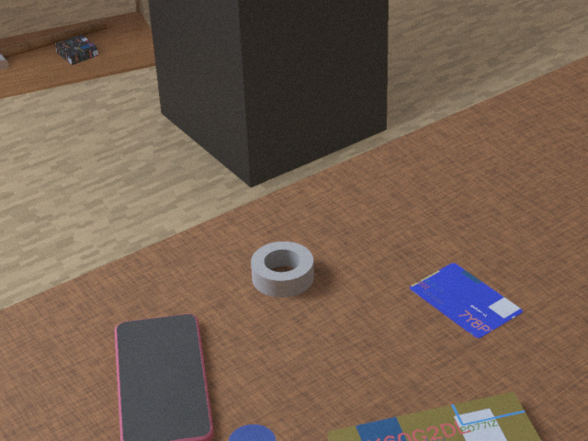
(1) The card located at column 466, row 299 is how far from the camera, in metres? Just the number.
Solution: 1.06
(2) Estimate depth: point column 174, row 128. Use metres. Just the number.
Solution: 2.79
(3) Depth ordering question: point column 186, row 328 in front of point column 457, row 57 relative to the camera? Answer yes or no.
Solution: yes
